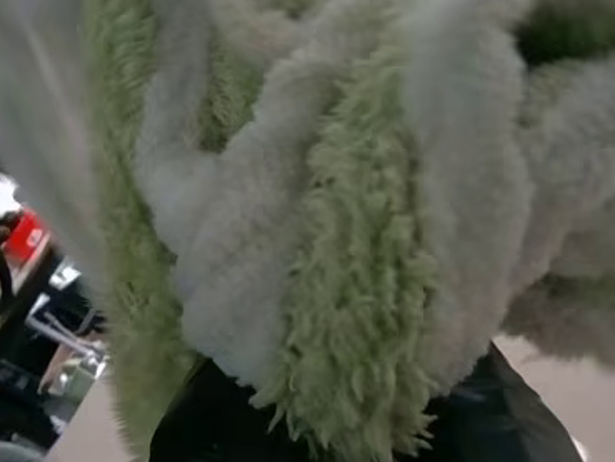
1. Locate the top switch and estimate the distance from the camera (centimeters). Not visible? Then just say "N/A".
N/A
2. Is the spot at (260, 442) in excess of 8cm from the lens? Reply YES or NO.
NO.
3. what depth is the fluffy light green towel at (397, 179) at
Not visible? Then just say "N/A".
The fluffy light green towel at (397, 179) sits 5.6cm from the camera.
